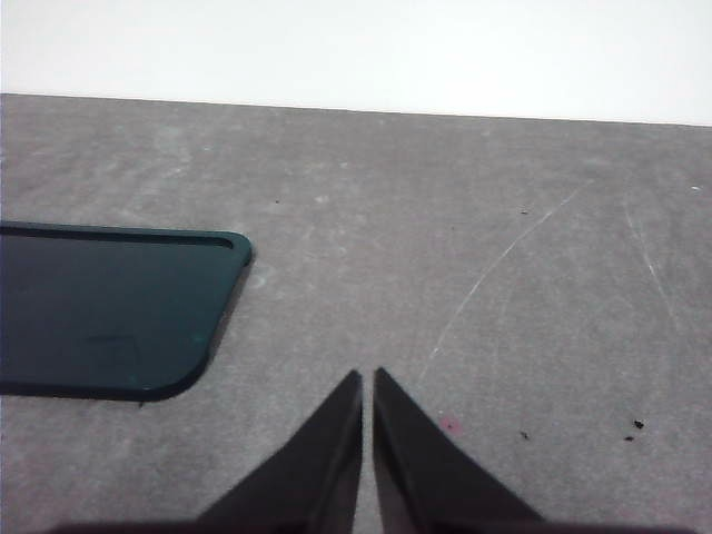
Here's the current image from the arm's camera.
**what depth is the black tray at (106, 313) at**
Maybe 313 millimetres.

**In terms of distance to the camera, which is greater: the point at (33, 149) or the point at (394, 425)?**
It's the point at (33, 149).

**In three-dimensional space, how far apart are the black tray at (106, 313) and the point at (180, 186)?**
188 millimetres

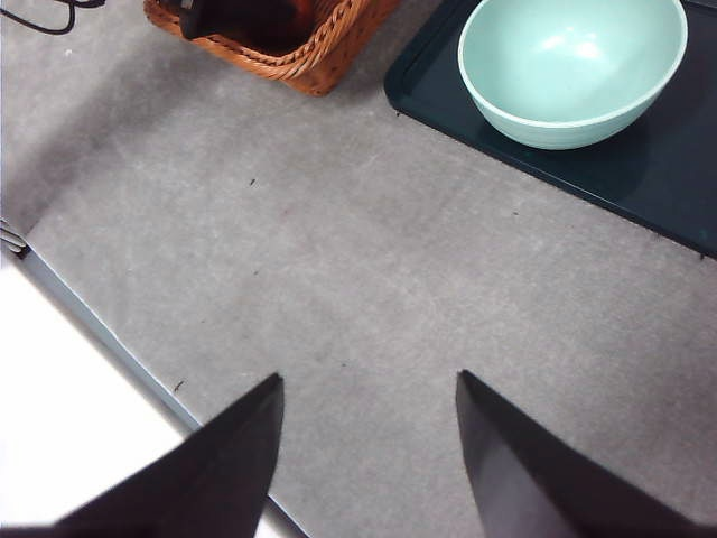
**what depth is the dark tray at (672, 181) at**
Maybe 296 millimetres.

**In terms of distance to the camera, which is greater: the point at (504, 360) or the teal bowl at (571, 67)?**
It's the teal bowl at (571, 67).

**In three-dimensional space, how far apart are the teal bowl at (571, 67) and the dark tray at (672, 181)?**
103 millimetres

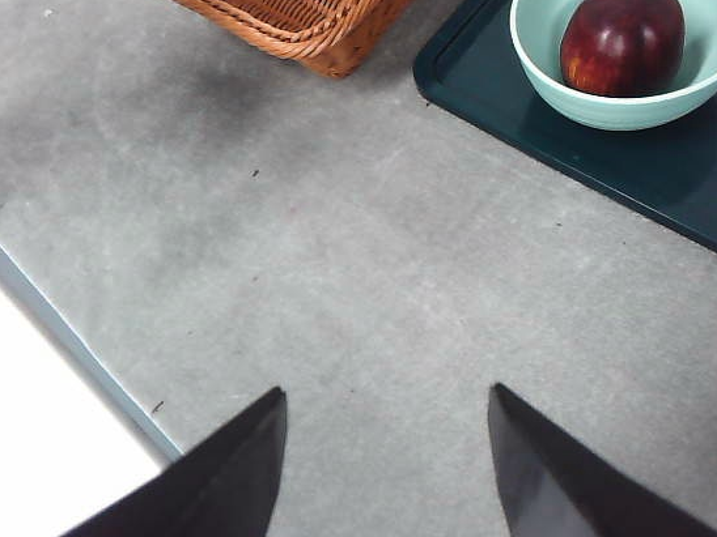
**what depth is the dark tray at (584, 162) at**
Maybe 323 millimetres.

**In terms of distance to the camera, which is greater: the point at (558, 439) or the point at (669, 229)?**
It's the point at (669, 229).

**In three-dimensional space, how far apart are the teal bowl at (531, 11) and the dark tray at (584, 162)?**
89 millimetres

